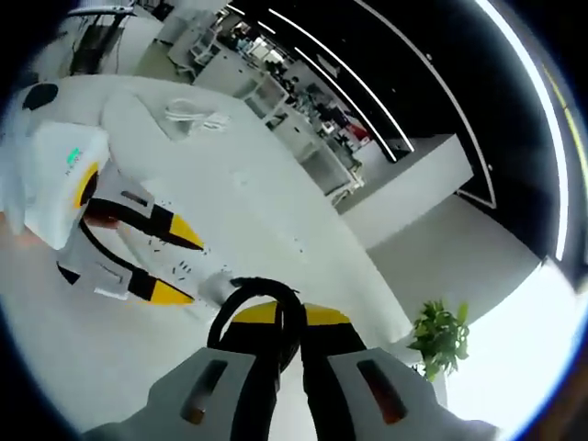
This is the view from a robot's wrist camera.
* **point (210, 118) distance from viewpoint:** 0.44 m
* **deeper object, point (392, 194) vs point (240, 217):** point (392, 194)
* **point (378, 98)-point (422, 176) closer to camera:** point (422, 176)
